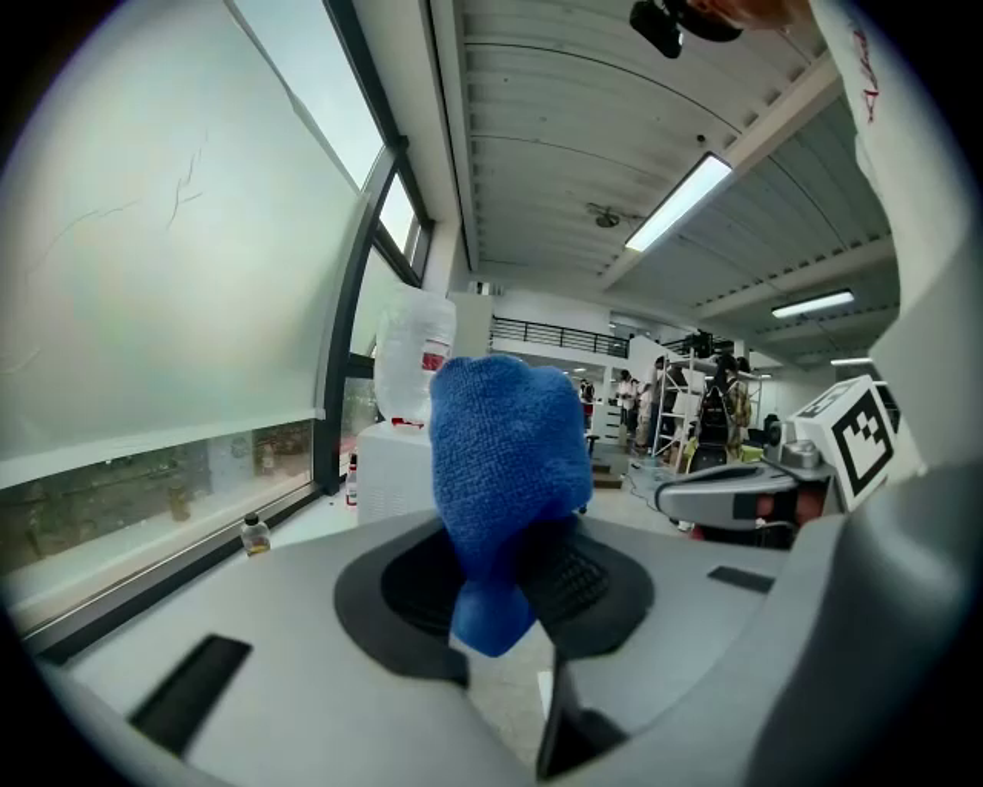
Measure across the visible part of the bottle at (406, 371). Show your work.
True size ≈ 39.6 cm
Endpoints: (395, 416), (426, 292)
Apparent size = √((426 - 395)² + (416 - 292)²) = 128 px
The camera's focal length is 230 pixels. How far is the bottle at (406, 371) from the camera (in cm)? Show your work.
Depth = focal length × true size / apparent size = 230 × 39.6 / 128 = 71.2 cm
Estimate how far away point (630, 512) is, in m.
2.007
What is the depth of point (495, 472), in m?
0.079
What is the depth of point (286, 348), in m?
0.766
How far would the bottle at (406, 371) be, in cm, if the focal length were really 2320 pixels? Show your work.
Depth = focal length × true size / apparent size = 2320 × 39.6 / 128 = 717.8 cm
